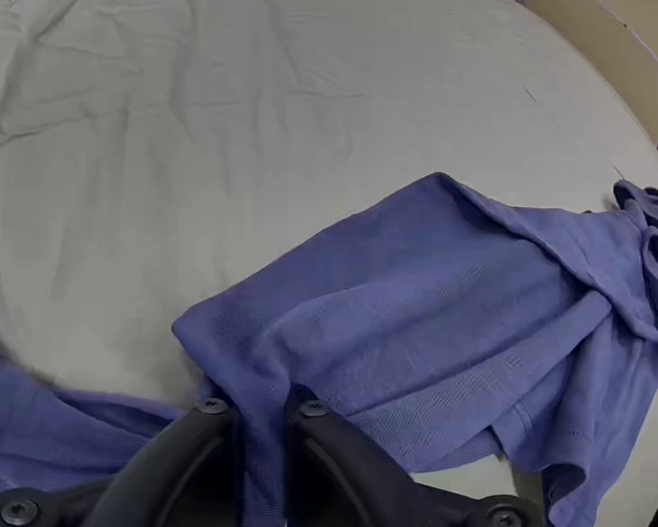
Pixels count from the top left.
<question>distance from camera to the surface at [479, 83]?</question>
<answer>0.243 meters or so.</answer>
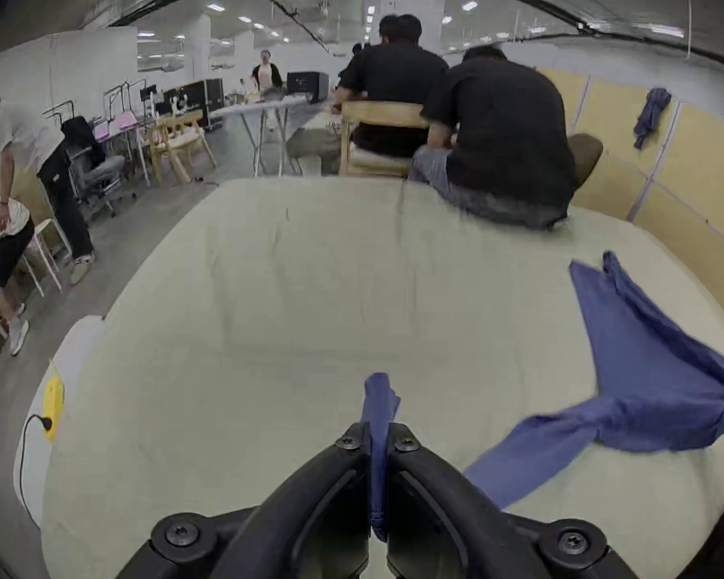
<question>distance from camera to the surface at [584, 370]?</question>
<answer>0.320 meters or so.</answer>
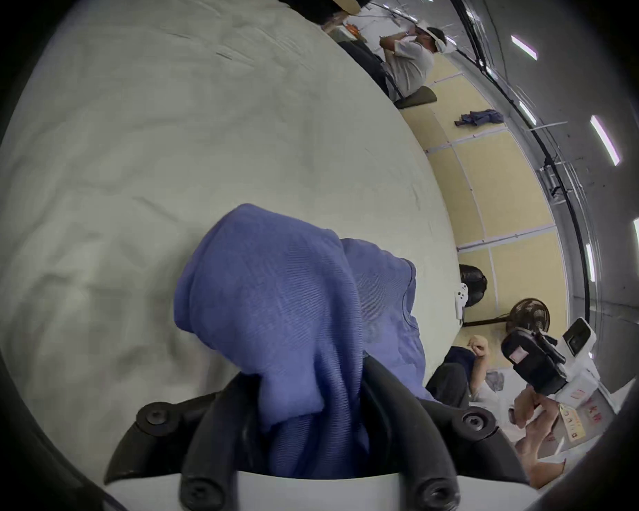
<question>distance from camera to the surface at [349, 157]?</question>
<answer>0.231 meters or so.</answer>
